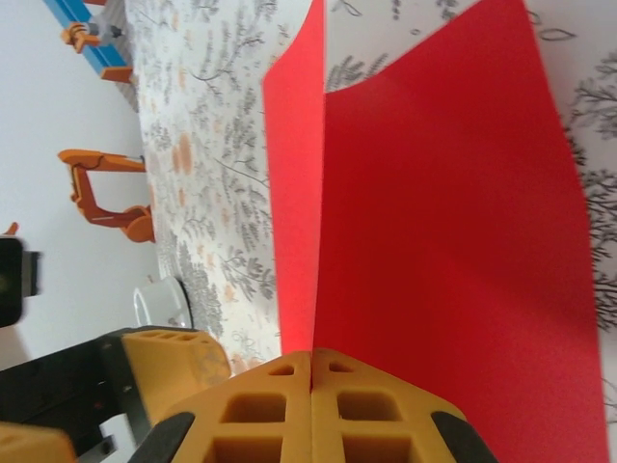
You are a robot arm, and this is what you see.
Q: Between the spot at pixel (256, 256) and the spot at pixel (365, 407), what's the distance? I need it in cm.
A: Estimated: 18.4 centimetres.
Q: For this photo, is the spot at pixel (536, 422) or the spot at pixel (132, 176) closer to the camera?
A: The spot at pixel (536, 422), by the look of it.
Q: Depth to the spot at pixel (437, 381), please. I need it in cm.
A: Approximately 12.5 centimetres.
